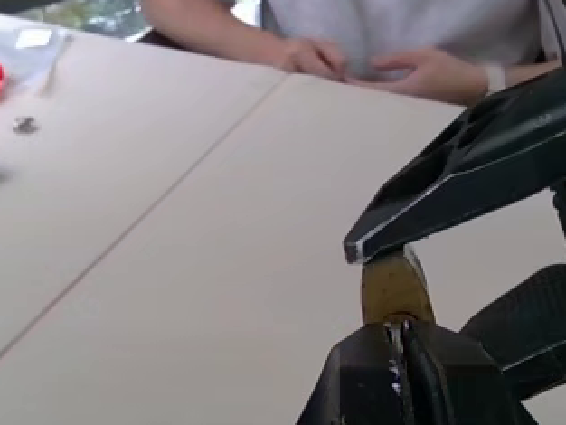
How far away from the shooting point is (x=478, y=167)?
106mm

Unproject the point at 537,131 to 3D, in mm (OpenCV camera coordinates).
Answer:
(40, -13, 111)

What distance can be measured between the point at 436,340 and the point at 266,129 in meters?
0.490

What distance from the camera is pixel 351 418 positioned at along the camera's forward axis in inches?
2.70

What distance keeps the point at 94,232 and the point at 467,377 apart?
37.3cm

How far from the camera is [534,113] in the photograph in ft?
0.375

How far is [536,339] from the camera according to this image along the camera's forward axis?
4.74 inches

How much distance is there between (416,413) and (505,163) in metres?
0.050

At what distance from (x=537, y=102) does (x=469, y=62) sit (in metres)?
0.683

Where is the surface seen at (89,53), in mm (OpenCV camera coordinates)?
(-173, -142, 672)

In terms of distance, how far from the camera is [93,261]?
0.399 meters

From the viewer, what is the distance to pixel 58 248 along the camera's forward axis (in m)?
0.408

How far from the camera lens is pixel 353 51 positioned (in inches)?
32.42

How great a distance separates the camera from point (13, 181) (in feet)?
1.529

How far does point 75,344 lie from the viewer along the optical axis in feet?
1.109

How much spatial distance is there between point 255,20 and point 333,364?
82.5 cm

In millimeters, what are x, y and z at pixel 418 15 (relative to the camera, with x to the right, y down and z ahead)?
(152, -217, 806)
